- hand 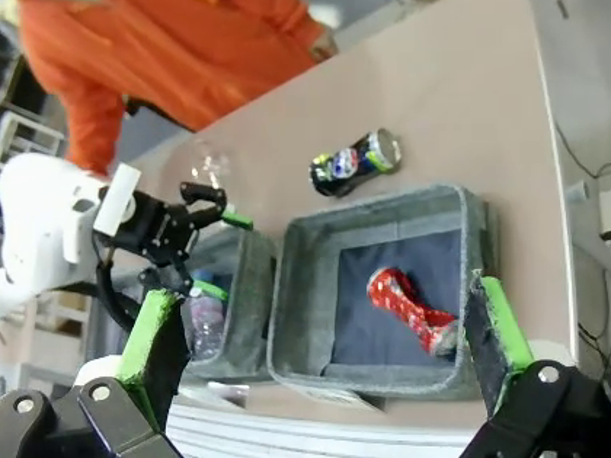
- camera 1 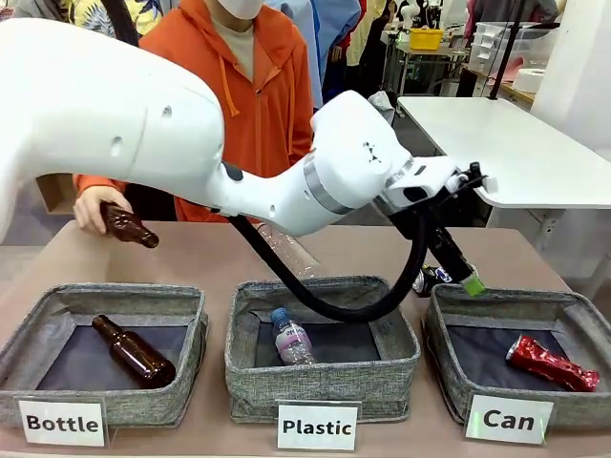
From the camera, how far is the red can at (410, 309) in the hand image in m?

The red can at (410, 309) in the hand image sits about 0.585m away.

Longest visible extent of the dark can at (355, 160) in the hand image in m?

It measures roughly 0.136m.

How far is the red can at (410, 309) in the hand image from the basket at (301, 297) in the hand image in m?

About 0.191m.

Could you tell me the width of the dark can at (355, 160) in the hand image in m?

Something like 0.056m.

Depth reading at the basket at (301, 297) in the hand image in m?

Close to 0.728m.

